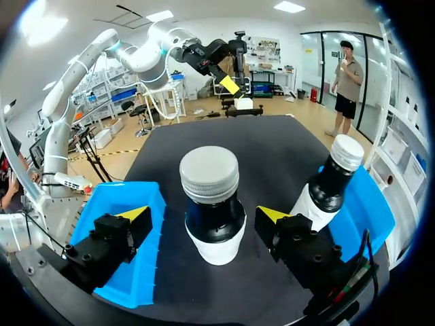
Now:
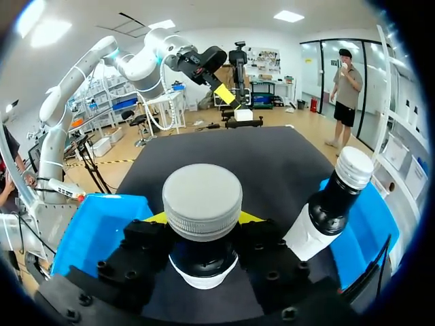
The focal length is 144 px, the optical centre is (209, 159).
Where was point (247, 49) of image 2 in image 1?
[247, 39]
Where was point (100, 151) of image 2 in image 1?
[101, 143]
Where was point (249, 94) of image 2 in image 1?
[248, 83]
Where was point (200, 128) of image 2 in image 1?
[201, 117]
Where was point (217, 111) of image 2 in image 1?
[217, 100]
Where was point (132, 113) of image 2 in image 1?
[131, 104]
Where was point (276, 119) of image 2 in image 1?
[276, 108]
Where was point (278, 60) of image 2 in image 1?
[278, 49]
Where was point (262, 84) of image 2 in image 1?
[261, 73]
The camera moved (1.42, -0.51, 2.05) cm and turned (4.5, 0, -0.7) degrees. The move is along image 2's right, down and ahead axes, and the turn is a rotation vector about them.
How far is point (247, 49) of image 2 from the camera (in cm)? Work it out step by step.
In image 1: (247, 39)
Lens distortion: too large to triangulate
Estimated depth ≈ 318.6 cm
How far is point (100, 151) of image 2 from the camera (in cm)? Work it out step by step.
In image 1: (101, 143)
Lens distortion: too large to triangulate
Estimated depth ≈ 214.3 cm
